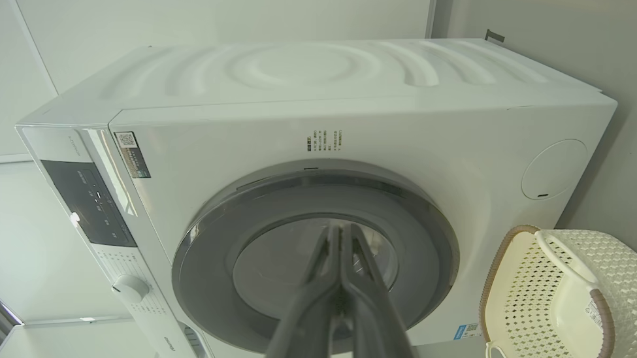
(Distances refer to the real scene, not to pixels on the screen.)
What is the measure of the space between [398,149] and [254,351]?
48.2 centimetres

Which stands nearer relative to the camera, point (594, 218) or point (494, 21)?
point (594, 218)

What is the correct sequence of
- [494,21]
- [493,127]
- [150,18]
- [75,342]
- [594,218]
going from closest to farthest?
[493,127]
[594,218]
[494,21]
[150,18]
[75,342]

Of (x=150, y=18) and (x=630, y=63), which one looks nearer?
(x=630, y=63)

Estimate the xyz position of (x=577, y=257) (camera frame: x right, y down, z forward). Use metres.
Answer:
(0.339, 0.104, 0.390)

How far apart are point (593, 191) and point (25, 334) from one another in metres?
2.09

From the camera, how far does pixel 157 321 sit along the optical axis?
0.61 m

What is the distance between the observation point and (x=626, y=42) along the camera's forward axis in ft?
1.39

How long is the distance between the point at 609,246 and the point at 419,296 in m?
0.30

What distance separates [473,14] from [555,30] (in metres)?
0.34

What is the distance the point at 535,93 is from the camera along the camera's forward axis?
0.44 metres

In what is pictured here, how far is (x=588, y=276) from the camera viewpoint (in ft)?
1.20

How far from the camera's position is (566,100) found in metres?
0.42

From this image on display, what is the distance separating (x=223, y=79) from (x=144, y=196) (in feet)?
0.65

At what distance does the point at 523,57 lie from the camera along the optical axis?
23.27 inches

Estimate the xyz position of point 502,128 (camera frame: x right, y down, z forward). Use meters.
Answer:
(0.243, -0.067, 0.412)

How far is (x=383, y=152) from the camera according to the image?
42.1 cm

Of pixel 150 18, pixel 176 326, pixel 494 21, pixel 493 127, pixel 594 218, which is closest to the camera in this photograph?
pixel 493 127

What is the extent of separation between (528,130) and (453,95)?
0.11 meters

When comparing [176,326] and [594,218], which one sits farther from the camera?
[176,326]

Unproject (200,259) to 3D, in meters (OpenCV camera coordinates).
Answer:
(-0.173, 0.118, 0.475)

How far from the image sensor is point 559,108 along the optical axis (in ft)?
1.33

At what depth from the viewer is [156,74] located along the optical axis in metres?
0.52
